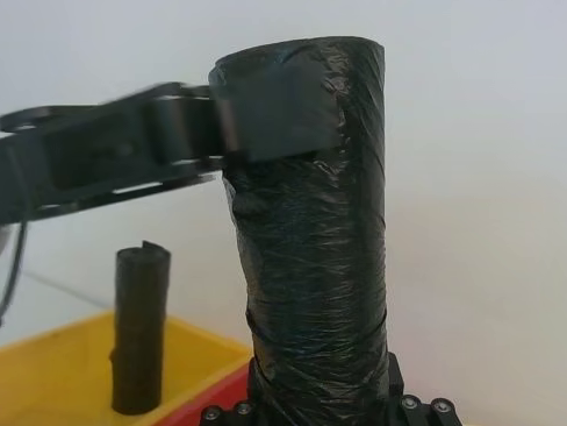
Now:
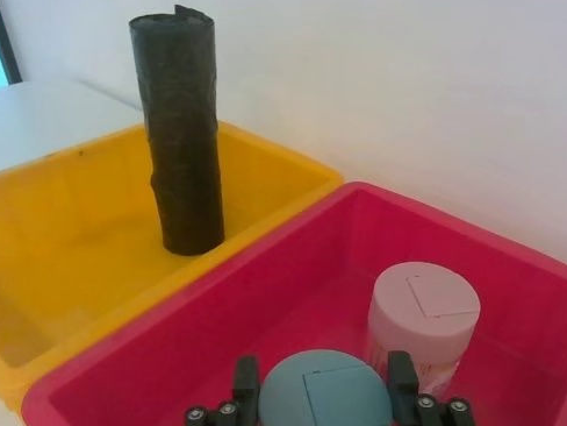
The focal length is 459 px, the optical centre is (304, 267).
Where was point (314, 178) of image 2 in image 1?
[232, 354]
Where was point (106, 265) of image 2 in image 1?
[63, 425]
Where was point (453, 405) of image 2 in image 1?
on the gripper
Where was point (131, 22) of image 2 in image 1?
[118, 253]
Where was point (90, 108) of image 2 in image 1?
[38, 297]
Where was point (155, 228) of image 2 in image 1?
[103, 395]
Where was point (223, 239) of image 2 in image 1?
[161, 401]
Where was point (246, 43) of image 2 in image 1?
[182, 257]
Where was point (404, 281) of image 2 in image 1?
hidden
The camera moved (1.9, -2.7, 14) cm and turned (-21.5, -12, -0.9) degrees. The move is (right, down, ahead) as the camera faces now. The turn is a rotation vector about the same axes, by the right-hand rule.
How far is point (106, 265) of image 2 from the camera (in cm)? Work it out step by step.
Match in image 1: (63, 425)
Lens distortion: small
Without the rotation = (63, 425) rotated by (21.5, 12, 0.9) degrees = (183, 239)
Disparity in x = 183 − 106 = 77 px
Pixels from centre = 183 − 304 = -121 px
Depth = (focal length × move right − pixels from centre × move ahead) ÷ disparity = (459 × 1.9 − (-121) × 14) ÷ 77 = (872.1 − (-1694)) ÷ 77 = 2566.1 ÷ 77 = 33.3 cm
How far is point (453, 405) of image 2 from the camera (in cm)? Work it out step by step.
Match in image 1: it moves with the camera, so can't triangulate
Estimated depth ≈ 14.6 cm
